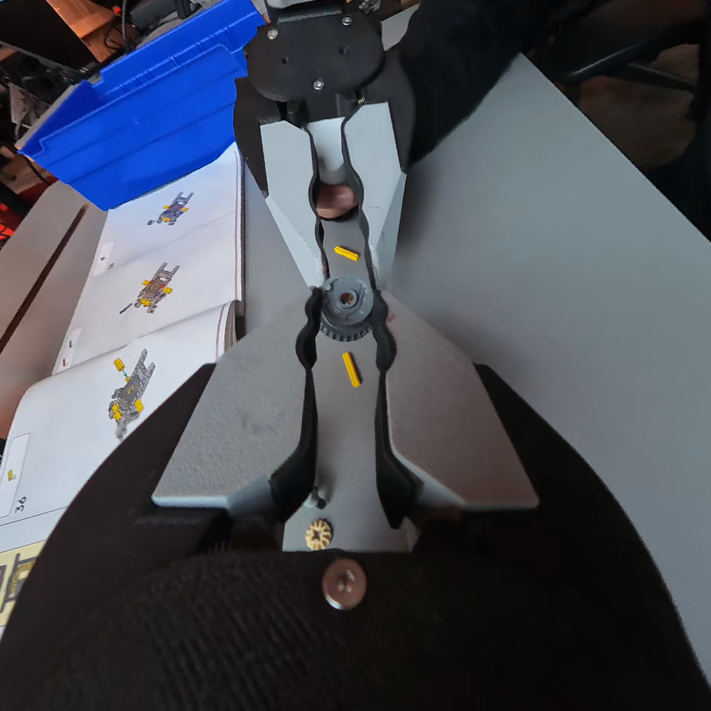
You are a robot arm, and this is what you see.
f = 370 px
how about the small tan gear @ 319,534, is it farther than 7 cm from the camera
yes
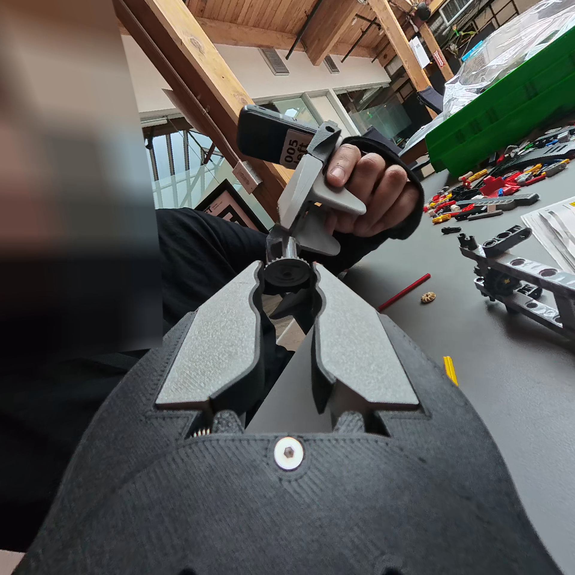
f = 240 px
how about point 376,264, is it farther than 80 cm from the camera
no
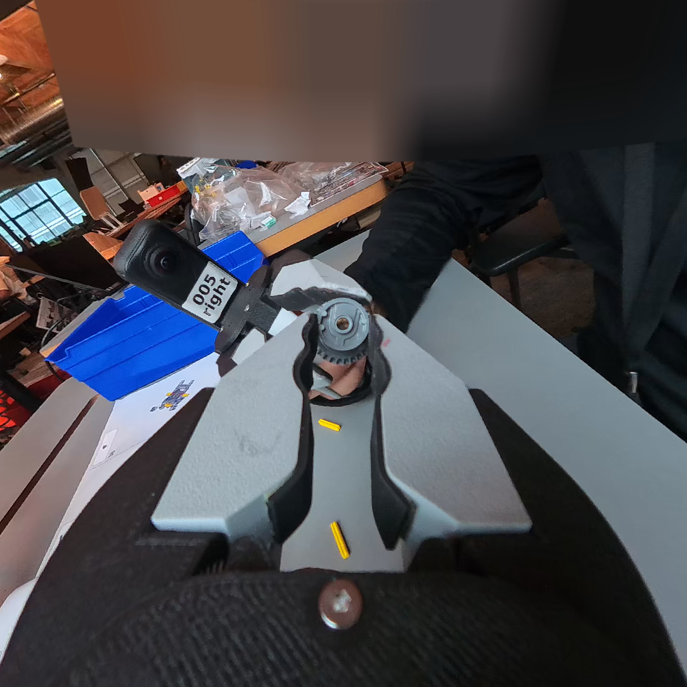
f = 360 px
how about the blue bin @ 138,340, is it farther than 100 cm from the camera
no
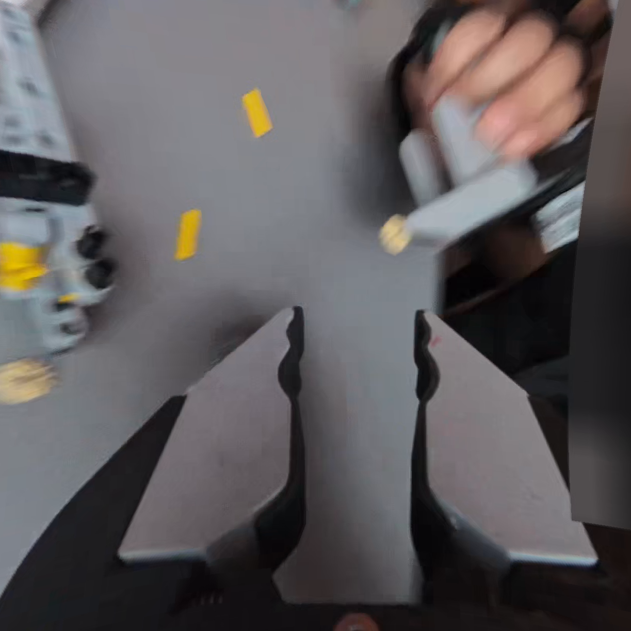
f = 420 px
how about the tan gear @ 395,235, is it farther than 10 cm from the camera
yes
